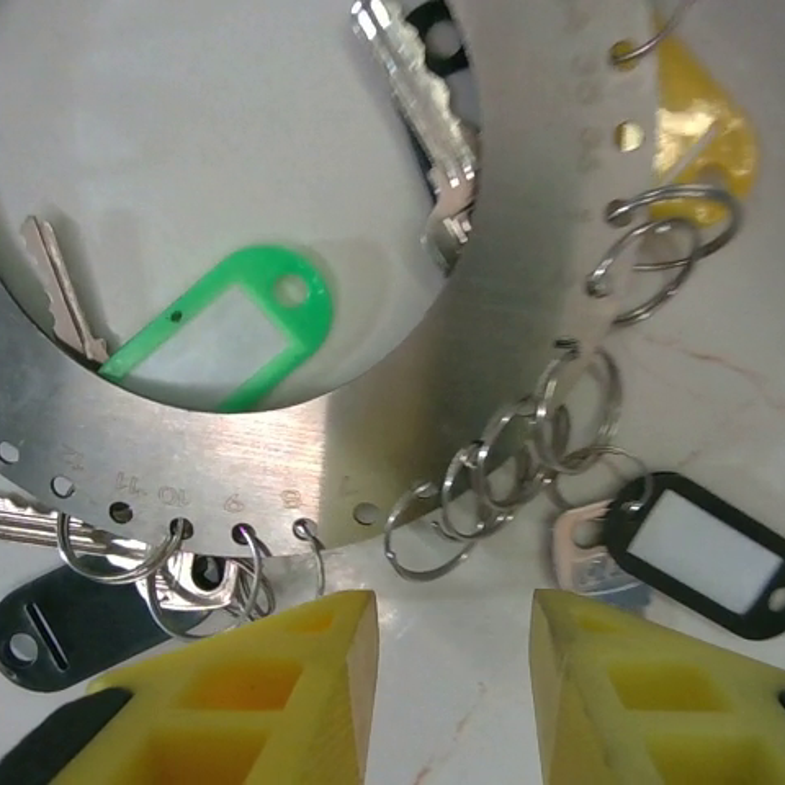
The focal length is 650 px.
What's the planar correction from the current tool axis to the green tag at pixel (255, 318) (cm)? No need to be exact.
Left by 4 cm; up by 3 cm
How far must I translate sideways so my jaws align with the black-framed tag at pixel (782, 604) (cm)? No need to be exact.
Right by 7 cm
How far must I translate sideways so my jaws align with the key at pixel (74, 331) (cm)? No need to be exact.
Left by 7 cm
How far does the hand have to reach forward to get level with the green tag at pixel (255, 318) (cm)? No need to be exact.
~4 cm
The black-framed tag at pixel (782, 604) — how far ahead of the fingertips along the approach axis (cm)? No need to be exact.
~3 cm
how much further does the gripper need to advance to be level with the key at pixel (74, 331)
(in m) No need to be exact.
~0.04 m
